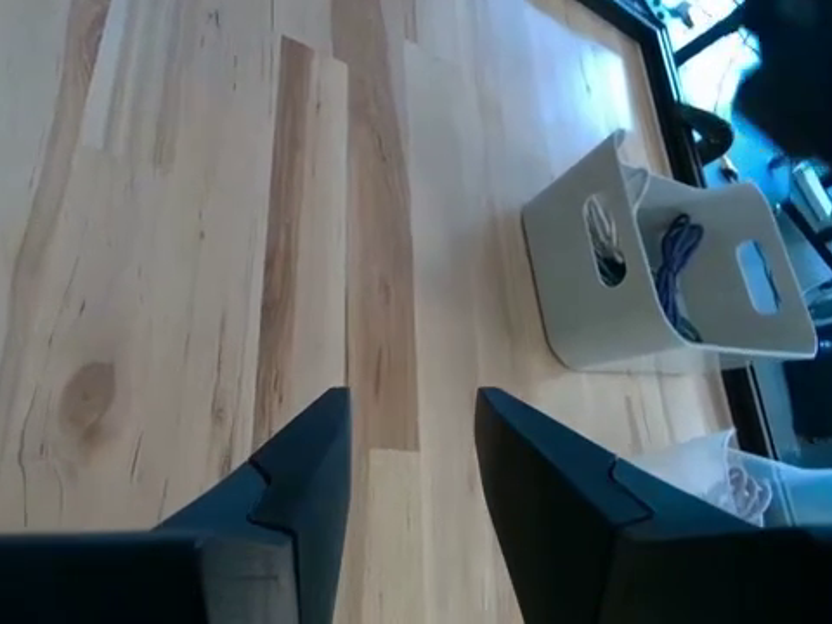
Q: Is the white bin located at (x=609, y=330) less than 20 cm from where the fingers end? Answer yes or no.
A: no
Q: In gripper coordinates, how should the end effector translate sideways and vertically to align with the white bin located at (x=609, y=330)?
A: right 12.9 cm and down 6.7 cm
